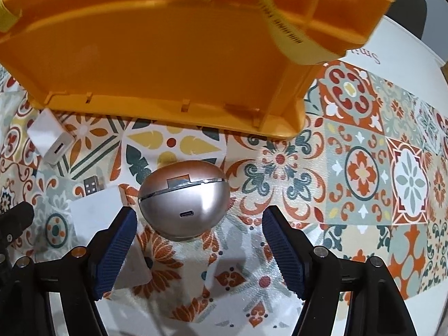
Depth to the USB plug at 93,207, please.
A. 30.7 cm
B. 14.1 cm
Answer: B.
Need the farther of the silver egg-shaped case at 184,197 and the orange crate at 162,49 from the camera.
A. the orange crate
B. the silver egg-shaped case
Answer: B.
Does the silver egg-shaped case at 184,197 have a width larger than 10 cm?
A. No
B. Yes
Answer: A.
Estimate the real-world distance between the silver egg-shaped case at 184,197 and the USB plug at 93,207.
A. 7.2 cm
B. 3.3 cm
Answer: A.
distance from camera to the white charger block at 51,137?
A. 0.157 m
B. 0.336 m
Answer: A.
